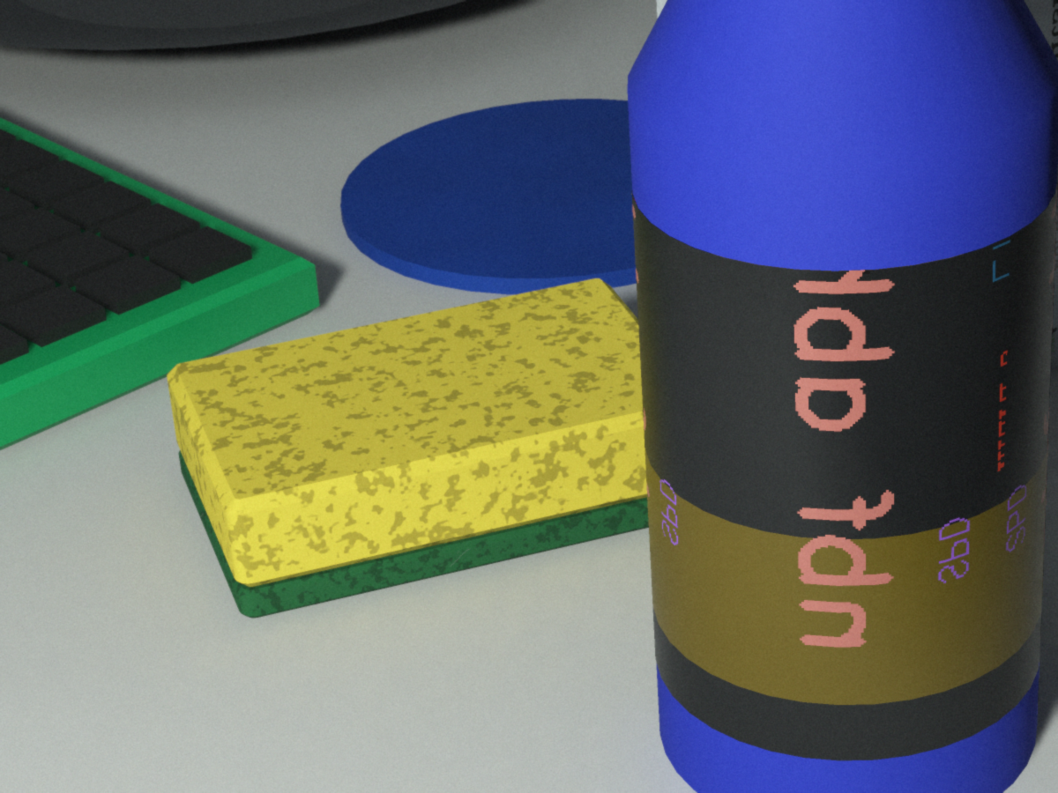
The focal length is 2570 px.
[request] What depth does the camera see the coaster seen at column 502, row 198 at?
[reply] 0.600 metres
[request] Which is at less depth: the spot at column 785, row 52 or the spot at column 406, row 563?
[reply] the spot at column 785, row 52
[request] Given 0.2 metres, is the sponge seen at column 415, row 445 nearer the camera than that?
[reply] no
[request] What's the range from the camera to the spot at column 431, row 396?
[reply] 0.476 metres
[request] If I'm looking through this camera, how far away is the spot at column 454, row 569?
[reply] 0.466 metres
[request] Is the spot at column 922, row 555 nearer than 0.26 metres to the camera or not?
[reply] no
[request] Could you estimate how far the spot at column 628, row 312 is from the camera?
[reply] 0.501 metres
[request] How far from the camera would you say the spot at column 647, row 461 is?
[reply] 0.393 metres
